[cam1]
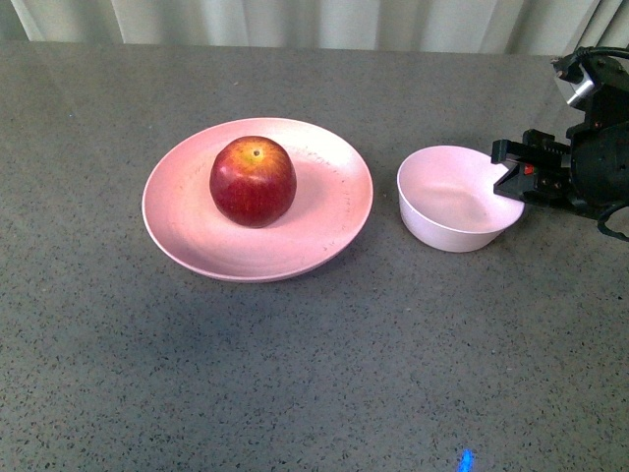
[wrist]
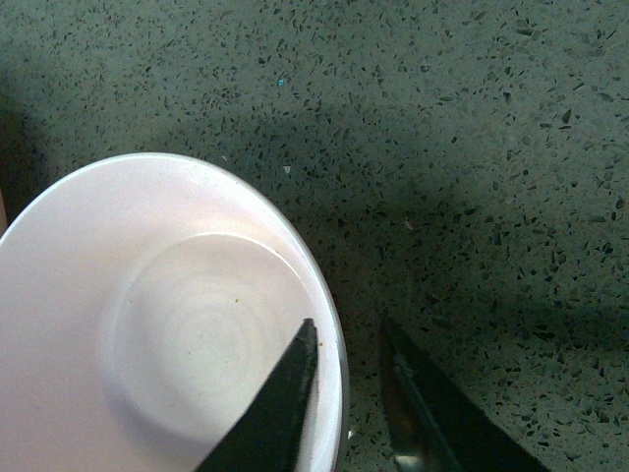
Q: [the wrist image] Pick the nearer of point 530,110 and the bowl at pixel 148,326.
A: Point 530,110
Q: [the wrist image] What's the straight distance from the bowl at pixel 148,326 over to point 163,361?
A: 14 mm
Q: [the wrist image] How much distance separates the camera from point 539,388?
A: 112 mm
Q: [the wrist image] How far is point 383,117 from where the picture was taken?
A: 135 mm
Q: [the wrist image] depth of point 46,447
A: 123 mm
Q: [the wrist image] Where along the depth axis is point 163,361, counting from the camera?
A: 141 mm
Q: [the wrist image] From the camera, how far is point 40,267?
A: 121 mm
